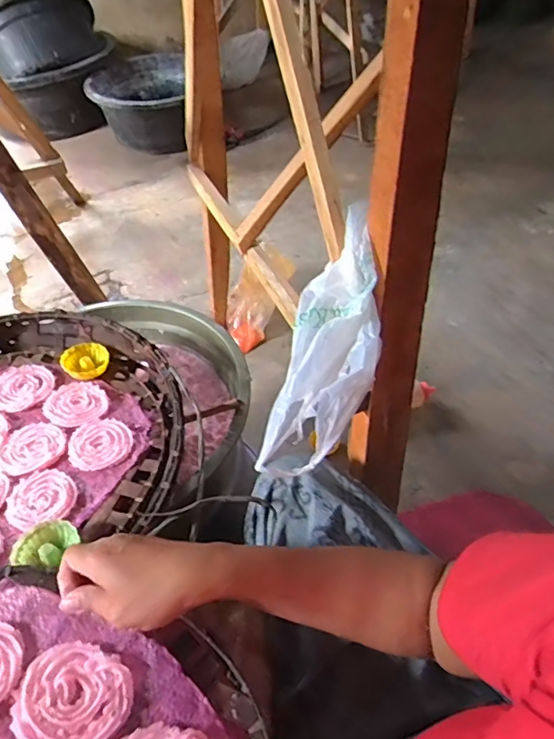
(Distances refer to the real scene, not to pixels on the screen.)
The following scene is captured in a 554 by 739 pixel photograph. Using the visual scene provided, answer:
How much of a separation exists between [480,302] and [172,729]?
120.3 centimetres

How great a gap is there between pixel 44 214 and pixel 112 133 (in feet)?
4.176

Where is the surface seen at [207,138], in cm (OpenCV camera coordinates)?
(-12.0, -40.3, 86.4)

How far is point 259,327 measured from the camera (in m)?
1.215

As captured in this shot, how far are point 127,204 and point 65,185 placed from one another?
21.0cm

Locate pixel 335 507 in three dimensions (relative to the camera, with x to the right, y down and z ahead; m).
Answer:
(0.061, 0.144, 0.516)

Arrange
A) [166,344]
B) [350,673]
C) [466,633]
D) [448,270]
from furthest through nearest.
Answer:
[448,270], [166,344], [350,673], [466,633]

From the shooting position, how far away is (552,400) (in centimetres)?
106.5

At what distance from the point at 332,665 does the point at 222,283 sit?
32.40 inches

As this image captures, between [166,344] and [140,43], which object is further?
[140,43]

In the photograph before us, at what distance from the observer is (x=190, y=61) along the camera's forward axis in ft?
2.328

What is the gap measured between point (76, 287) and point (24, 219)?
15.8cm

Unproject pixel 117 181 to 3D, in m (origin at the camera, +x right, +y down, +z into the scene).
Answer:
(-0.575, -0.678, 1.787)

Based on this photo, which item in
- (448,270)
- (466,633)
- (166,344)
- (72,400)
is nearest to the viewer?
(466,633)

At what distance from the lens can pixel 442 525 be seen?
2.836 feet

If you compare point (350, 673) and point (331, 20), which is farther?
point (331, 20)

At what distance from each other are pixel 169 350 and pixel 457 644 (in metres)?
0.620

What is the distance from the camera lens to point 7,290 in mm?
1436

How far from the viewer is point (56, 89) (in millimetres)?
1843

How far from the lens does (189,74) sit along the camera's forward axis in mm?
741

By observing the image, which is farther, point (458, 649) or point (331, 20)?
point (331, 20)

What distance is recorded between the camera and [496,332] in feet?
3.767

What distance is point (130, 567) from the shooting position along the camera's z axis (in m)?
0.362
